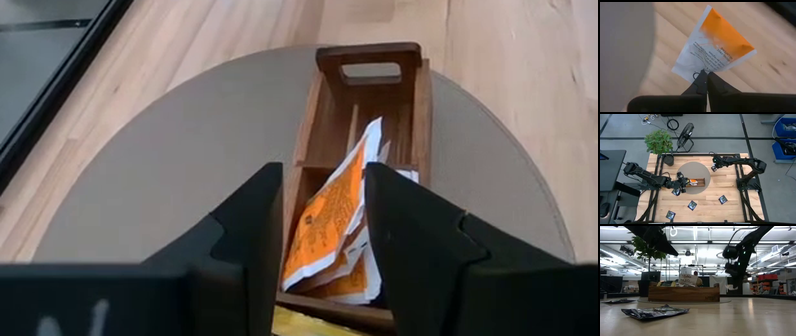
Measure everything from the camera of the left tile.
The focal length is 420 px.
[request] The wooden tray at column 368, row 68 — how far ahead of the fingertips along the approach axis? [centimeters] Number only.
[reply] 19.7
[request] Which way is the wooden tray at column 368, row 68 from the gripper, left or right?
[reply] right
